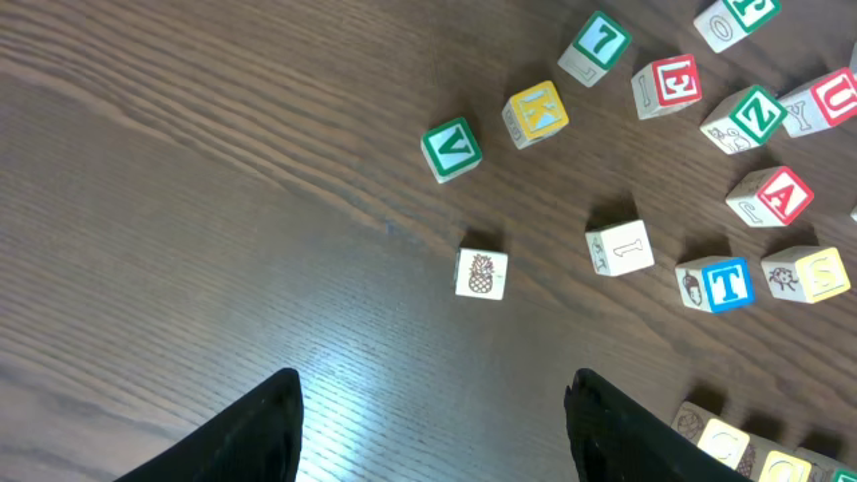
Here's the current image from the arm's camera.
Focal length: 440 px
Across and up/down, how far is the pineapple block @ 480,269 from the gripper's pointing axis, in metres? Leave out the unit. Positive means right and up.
[0.031, -0.065]
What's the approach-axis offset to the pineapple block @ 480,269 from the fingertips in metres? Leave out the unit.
0.169
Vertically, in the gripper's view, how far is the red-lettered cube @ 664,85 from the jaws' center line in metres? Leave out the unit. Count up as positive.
0.040
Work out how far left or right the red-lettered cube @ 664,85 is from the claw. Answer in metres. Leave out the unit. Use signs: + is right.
0.151
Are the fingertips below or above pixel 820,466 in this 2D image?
above
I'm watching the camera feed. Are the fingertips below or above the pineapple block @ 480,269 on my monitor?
below
